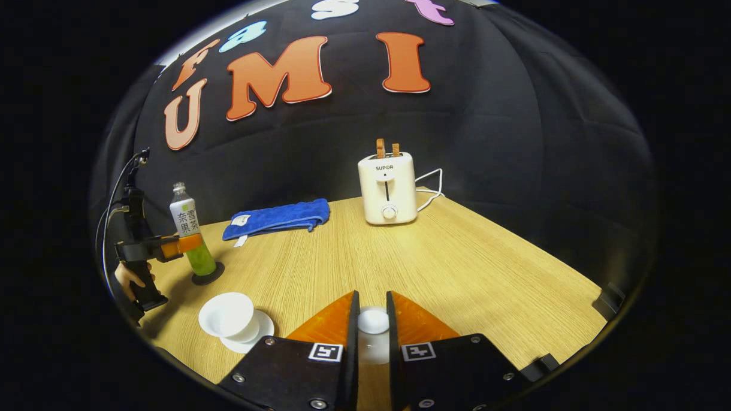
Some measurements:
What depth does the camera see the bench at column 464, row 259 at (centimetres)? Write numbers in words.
twenty-seven centimetres
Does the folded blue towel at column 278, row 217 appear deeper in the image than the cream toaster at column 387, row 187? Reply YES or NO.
YES
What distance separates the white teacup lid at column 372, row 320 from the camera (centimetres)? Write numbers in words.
eleven centimetres
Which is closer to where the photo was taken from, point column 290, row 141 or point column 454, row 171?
point column 290, row 141
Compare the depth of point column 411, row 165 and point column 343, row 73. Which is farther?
point column 343, row 73
